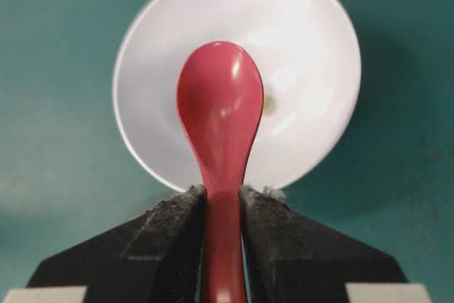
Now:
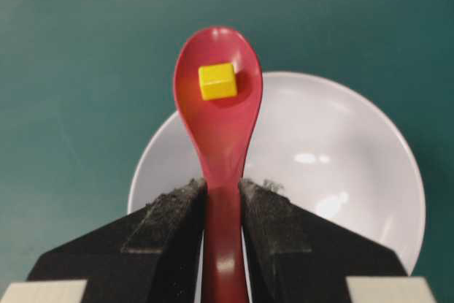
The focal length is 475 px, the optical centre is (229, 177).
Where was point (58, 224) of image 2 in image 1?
[62, 118]
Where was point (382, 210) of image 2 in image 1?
[331, 84]
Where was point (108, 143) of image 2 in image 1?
[98, 43]
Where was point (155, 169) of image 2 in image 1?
[134, 61]
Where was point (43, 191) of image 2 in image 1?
[46, 91]
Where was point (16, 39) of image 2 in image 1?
out of view
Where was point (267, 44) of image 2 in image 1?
out of view
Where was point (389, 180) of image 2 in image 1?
[336, 56]
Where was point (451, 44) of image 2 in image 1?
out of view
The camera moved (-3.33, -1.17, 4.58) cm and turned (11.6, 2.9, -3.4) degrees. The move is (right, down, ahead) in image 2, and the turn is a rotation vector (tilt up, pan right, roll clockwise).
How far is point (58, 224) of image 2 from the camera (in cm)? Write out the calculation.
Same point in image 1: (62, 118)
Lens distortion: small
With the camera's turn undone = (62, 118) rotated by (-11.6, -2.9, 3.4) degrees = (37, 204)
Parallax in x = 37 - 58 = -21 px
Pixels from centre = 37 - 229 = -192 px
Depth = (focal length * move right - pixels from centre * move ahead) / parallax = (475 * (-3.33) - (-192) * 4.58) / (-21) = (-1581.75 - (-879.36)) / (-21) = -702.39 / (-21) = 33.4 cm
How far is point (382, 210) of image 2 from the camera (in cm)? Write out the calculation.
Same point in image 1: (331, 84)
Lens distortion: small
With the camera's turn undone = (331, 84) rotated by (-11.6, -2.9, 3.4) degrees = (307, 187)
Parallax in x = 307 - 382 = -75 px
Pixels from centre = 307 - 229 = 78 px
Depth = (focal length * move right - pixels from centre * move ahead) / parallax = (475 * (-3.33) - 78 * 4.58) / (-75) = (-1581.75 - 357.24) / (-75) = -1938.99 / (-75) = 25.9 cm
